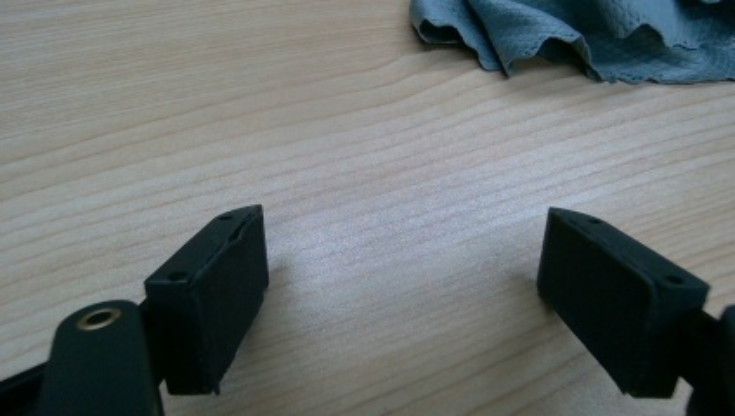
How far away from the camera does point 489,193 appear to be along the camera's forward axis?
118mm

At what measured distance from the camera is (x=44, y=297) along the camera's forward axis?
0.10 m

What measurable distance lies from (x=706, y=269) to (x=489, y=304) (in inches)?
2.50

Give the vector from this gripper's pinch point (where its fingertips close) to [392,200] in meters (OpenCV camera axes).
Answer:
(-0.002, -0.010, 0.003)

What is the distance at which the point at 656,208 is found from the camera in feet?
0.38

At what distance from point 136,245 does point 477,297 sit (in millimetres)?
98

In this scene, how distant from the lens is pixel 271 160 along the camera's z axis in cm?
12.4

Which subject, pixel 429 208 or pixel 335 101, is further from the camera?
pixel 335 101

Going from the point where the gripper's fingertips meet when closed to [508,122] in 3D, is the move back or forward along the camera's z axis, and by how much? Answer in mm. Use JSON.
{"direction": "forward", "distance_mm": 18}

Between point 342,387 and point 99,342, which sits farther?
point 342,387

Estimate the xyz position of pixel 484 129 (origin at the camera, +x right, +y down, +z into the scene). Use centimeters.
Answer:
(4.0, -2.8, 13.0)

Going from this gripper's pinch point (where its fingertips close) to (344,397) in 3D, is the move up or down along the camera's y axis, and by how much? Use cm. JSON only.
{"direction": "down", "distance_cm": 3.8}

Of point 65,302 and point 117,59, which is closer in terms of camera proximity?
point 65,302

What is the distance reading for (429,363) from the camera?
0.09m

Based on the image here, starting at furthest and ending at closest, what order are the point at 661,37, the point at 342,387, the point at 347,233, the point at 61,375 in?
the point at 661,37 > the point at 347,233 > the point at 342,387 > the point at 61,375

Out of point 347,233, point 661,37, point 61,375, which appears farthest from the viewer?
point 661,37

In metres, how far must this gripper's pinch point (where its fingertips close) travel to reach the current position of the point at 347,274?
0.02

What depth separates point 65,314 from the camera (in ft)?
0.33

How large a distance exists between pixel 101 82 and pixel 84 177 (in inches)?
1.74

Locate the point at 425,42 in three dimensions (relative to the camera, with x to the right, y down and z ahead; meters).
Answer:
(0.023, -0.067, 0.152)

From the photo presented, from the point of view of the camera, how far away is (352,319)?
9.9 centimetres

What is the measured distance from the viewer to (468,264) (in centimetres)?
10.6

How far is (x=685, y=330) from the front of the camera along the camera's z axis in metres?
0.06

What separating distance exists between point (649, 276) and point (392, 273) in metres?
0.06

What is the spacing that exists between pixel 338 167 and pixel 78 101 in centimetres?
10.1

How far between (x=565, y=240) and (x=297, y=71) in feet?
0.36

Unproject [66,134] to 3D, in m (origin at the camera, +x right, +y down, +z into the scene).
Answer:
(-0.104, -0.026, 0.129)
